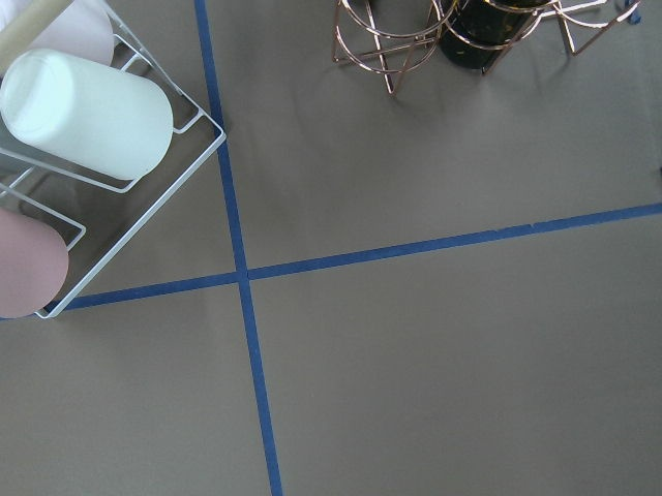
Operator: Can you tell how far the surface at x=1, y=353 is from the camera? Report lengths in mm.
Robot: 430
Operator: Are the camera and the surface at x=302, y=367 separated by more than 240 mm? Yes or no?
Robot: yes
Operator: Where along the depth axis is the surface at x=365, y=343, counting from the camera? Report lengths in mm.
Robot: 437
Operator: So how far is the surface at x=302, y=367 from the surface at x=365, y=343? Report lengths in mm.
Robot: 61
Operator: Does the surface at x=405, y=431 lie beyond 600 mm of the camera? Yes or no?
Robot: no
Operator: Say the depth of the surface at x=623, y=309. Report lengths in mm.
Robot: 443
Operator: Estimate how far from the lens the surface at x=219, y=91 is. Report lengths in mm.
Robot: 443
